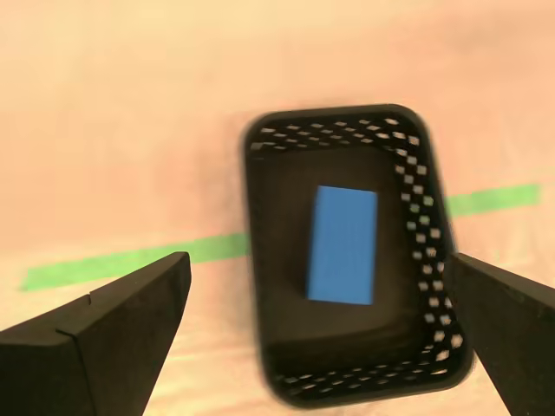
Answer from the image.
**Question:** Do you think the spot at column 125, row 308 or the spot at column 192, row 323 is closer to the camera?
**Answer:** The spot at column 125, row 308, by the look of it.

**Question:** Work out how far the spot at column 384, row 218 is from the camera's viewpoint.
**Answer:** Roughly 28.8 centimeters from the viewpoint.

**Question:** I'd like to know which is nearer the camera: the spot at column 277, row 254 or the spot at column 416, row 89.
**Answer:** The spot at column 277, row 254 sits closer.

**Question:** Next, the distance between the spot at column 192, row 323 and the spot at column 125, row 308.
**Answer:** Close to 20.6 centimeters.

**Question:** Give me the depth of the spot at column 459, row 188.
**Answer:** It's 30.0 centimeters away.

**Question:** Along the viewing direction, how far away is the spot at column 408, row 366?
**Answer:** Approximately 24.3 centimeters.

